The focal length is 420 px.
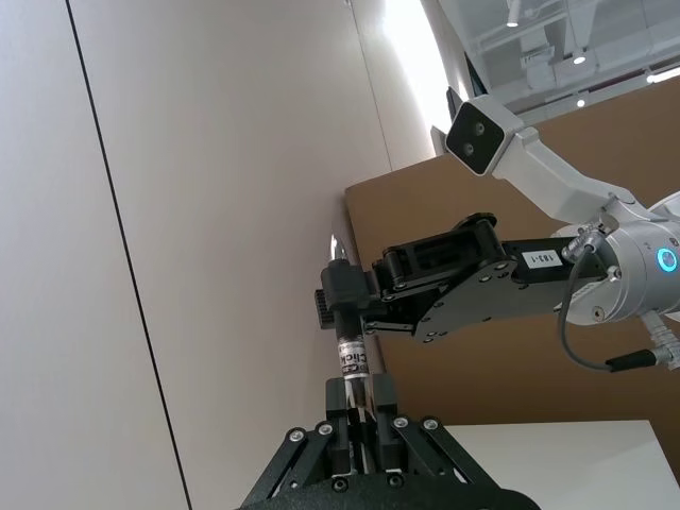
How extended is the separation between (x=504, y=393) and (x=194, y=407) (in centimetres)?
64.4

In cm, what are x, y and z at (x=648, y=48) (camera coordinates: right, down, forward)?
(239.1, -156.1, 323.3)

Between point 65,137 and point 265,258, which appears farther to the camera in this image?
point 265,258

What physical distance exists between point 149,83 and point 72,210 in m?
0.22

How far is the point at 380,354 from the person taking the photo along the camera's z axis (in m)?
0.99

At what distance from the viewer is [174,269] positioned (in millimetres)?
537

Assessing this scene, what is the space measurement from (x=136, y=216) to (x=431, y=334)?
0.41 metres

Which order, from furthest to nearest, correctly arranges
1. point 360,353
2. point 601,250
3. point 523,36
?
point 523,36
point 601,250
point 360,353

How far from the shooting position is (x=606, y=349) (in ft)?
2.58

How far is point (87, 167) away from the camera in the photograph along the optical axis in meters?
0.46

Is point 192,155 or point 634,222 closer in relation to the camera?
point 634,222

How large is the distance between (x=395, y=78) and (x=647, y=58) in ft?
9.76

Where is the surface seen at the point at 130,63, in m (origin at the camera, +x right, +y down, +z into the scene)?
(-0.272, -0.239, 0.534)

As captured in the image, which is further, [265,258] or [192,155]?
[265,258]

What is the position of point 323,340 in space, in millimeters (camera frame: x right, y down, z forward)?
(-35, 176, 805)

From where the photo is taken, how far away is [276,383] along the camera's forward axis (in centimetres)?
66.6

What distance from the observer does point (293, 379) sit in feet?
2.30

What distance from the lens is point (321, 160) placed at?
925mm

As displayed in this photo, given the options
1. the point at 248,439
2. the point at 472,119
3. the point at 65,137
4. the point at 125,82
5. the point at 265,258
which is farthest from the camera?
the point at 265,258

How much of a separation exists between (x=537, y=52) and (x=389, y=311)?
147.04 inches

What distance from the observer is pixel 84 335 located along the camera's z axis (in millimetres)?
426

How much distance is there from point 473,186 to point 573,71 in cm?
332.0

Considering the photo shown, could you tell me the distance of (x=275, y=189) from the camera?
75.8 cm
